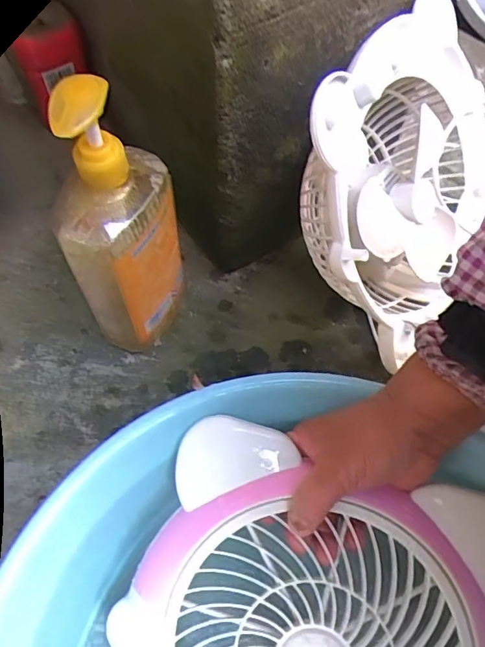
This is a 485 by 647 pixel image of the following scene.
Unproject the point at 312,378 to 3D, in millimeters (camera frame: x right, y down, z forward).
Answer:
(51, 40, 365)

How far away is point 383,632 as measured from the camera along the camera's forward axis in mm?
303

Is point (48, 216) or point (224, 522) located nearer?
point (224, 522)

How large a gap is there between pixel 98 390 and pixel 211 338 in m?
0.13

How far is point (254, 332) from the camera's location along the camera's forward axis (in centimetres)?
54.1

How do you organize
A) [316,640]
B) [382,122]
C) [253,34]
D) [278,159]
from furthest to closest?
[382,122]
[278,159]
[253,34]
[316,640]

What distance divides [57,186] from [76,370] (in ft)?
0.75

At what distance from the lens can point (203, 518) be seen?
1.097 feet

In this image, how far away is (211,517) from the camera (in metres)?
0.33

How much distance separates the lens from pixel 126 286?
423 millimetres

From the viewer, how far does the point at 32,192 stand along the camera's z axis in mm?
596

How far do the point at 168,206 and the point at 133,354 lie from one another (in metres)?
0.18

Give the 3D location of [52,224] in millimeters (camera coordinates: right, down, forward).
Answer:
(-225, -117, 591)

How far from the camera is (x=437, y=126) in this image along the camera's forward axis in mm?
466

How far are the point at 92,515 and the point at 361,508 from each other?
17.8cm

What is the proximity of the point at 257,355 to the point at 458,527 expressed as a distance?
25.3cm

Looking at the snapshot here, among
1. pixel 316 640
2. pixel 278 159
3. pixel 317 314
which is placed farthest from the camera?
pixel 317 314

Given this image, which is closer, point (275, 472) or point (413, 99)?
point (275, 472)

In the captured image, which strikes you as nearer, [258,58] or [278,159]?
[258,58]

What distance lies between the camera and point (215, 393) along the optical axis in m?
0.36

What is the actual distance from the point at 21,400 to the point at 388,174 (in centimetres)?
42.1

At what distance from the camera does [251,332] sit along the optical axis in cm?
54.1

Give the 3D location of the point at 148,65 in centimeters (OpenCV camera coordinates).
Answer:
(-8.9, -24.4, 47.1)
